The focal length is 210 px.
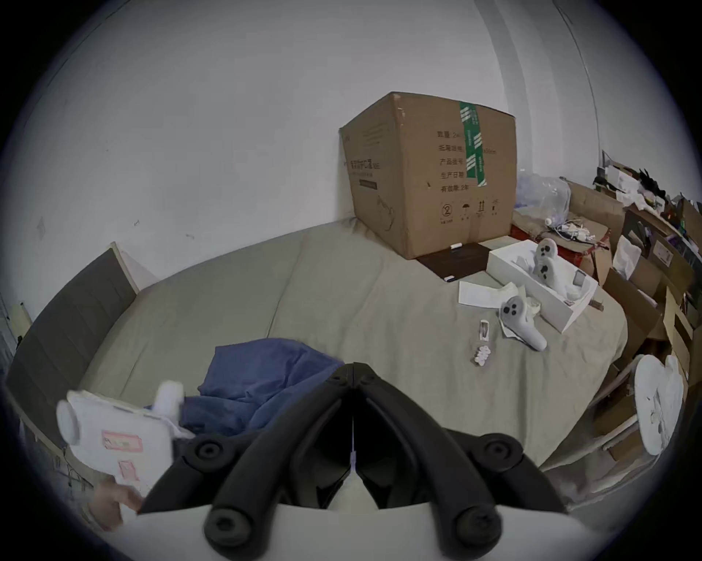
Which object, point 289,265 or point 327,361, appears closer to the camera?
point 327,361

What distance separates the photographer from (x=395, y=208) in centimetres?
61.4

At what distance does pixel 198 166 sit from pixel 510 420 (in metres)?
1.374

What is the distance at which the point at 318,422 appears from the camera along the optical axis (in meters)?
0.063

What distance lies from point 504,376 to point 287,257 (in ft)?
2.519

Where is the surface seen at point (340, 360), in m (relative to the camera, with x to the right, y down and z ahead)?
(-0.019, 0.142, 0.355)

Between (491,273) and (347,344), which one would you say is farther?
(491,273)

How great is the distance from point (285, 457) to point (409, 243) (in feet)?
2.038

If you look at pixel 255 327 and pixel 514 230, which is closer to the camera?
pixel 255 327

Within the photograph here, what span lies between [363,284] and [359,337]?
0.604ft

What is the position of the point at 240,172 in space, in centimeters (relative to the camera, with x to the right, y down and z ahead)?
(-54.8, -53.5, 84.3)

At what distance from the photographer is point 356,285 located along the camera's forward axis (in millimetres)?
546

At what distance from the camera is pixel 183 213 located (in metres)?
0.829

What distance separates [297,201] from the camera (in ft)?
3.303

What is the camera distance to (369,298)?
49.4 centimetres

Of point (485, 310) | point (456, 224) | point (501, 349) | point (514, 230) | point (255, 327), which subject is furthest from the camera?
point (514, 230)

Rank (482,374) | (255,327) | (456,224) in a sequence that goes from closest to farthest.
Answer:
(482,374) < (255,327) < (456,224)

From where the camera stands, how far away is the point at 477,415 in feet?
0.728

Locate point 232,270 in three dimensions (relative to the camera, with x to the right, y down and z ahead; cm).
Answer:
(-49.9, -4.6, 78.2)

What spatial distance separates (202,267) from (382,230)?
0.919 meters

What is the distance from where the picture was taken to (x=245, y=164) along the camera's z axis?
2.726 feet

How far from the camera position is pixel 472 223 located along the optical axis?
2.039 ft

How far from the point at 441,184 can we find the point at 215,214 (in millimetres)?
1037
